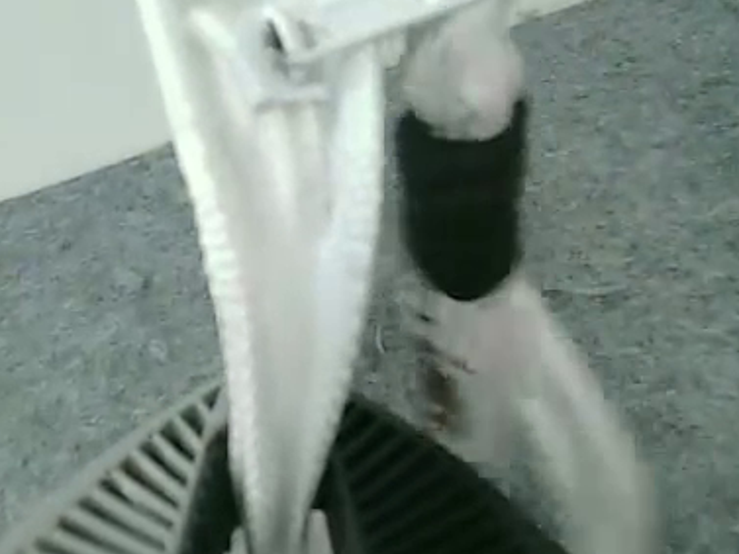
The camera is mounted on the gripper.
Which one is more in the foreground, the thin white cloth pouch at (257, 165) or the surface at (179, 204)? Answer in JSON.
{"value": "thin white cloth pouch at (257, 165)"}
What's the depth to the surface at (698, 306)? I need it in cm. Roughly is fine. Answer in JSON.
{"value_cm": 26}
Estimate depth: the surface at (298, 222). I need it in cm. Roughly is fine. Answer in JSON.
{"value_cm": 12}
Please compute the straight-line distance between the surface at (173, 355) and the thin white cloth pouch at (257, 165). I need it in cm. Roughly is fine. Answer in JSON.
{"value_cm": 19}
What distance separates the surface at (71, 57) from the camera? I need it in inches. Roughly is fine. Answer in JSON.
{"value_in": 16}
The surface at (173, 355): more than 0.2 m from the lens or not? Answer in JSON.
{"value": true}
